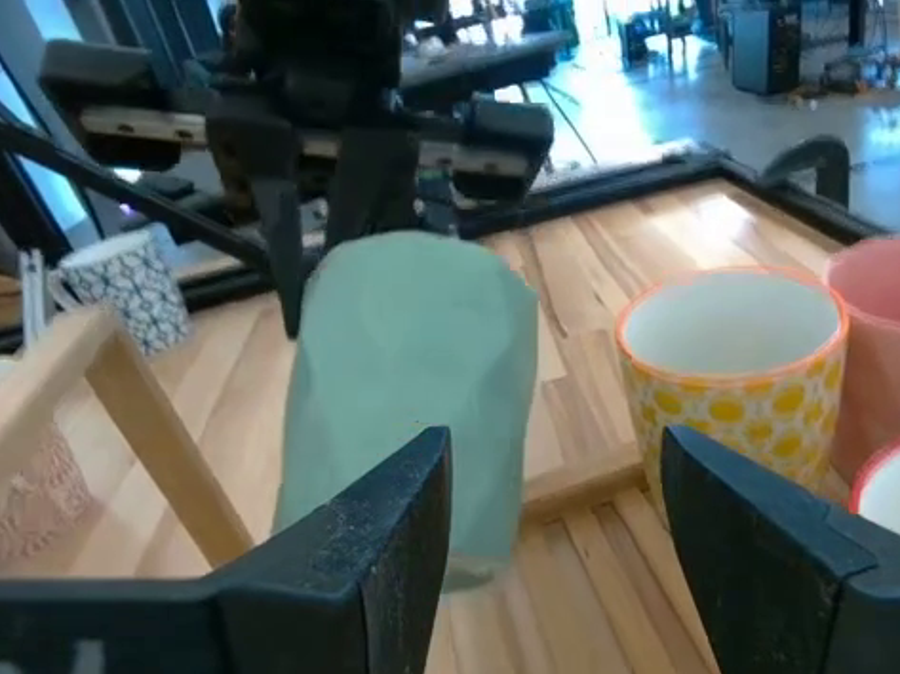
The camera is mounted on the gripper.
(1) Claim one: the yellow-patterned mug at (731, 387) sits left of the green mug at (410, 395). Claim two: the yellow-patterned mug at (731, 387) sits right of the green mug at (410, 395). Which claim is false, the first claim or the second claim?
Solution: the first claim
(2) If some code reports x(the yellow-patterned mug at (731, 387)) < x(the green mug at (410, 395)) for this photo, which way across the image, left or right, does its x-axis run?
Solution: left
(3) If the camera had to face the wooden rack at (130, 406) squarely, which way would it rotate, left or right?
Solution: left
